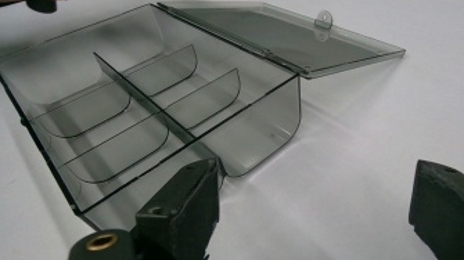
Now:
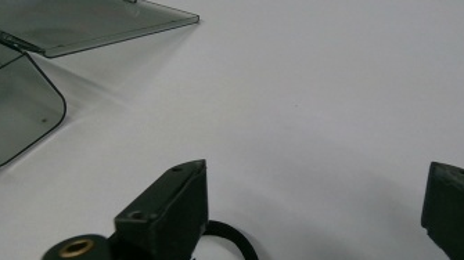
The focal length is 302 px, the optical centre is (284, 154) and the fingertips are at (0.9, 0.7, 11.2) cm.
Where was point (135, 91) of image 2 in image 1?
[353, 118]
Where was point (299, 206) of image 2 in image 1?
out of view
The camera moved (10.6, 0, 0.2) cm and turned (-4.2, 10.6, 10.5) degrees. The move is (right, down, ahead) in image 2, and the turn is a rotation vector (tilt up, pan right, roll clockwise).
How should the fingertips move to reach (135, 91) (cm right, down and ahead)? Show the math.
In image 1: (353, 118)
Lens distortion: small
With the camera's turn undone = (353, 118) rotated by (4.2, -10.6, -10.5) degrees = (287, 90)
Shift in x = 287 − 135 = 152 px
Pixels from centre = 287 − 284 = 3 px
Depth = (focal length × move right − pixels from centre × move ahead) / shift = (302 × 10.6 − 3 × 0.2) / 152 = (3201.2 − 0.6) / 152 = 3200.6 / 152 = 21.1 cm
Right of the camera = (x − centre x) × depth / focal length = (135 − 284) × 21.1 / 302 = -10.4 cm
Down from the camera = (y − centre y) × depth / focal length = (91 − 154) × 21.1 / 302 = -4.4 cm
From the fingertips = (right, down, depth) − fingertips = (-10.4, -4.4, 21.1) − (0.9, 0.7, 11.2) = (-11.3, -5.1, 9.9) cm
Would closing now pinch that exact spot? no
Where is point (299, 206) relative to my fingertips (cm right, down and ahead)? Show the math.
In image 1: out of view, so can't triangulate
Depth by eye ≈ 14.5 cm
Right of the camera = (x − centre x) × depth / focal length = (299 − 284) × 14.5 / 302 = 0.7 cm
Down from the camera = (y − centre y) × depth / focal length = (206 − 154) × 14.5 / 302 = 2.5 cm
From the fingertips = (right, down, depth) − fingertips = (0.7, 2.5, 14.5) − (0.9, 0.7, 11.2) = (-0.2, 1.8, 3.3) cm
Would closing now pinch that exact spot? no
